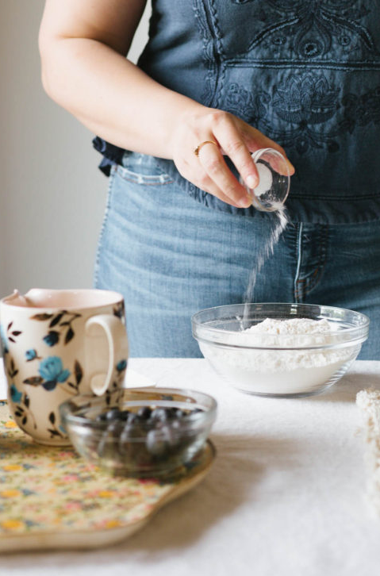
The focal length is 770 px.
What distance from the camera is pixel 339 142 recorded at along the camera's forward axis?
1.06m

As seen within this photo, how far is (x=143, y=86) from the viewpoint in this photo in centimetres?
97

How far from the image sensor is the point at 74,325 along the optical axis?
609 millimetres

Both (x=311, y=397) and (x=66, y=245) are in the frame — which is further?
(x=66, y=245)

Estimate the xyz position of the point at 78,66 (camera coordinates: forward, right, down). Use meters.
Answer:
(1.03, -0.15, -0.30)

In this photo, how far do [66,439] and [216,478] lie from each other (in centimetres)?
13

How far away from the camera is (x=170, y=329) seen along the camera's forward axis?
3.66 feet

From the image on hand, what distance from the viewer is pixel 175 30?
1081 mm

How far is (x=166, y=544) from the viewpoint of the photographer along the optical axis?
0.48m

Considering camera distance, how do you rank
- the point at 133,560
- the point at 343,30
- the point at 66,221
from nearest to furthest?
1. the point at 133,560
2. the point at 343,30
3. the point at 66,221

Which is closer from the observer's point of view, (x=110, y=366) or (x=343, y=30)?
(x=110, y=366)

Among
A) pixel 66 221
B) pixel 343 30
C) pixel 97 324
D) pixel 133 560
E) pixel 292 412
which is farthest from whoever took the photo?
pixel 66 221

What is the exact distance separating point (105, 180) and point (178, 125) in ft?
3.60

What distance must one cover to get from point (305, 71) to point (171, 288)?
14.0 inches

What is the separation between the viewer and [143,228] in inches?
45.0

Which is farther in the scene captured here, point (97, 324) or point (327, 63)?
point (327, 63)

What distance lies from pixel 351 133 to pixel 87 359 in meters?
0.60

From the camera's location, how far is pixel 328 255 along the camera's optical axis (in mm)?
1082

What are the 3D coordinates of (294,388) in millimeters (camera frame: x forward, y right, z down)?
(773, 105, 100)

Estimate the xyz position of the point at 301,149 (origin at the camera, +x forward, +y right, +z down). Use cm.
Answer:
(106, 16, -19)

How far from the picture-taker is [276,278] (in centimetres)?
108

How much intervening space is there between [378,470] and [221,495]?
0.12 m

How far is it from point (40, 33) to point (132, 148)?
242 mm
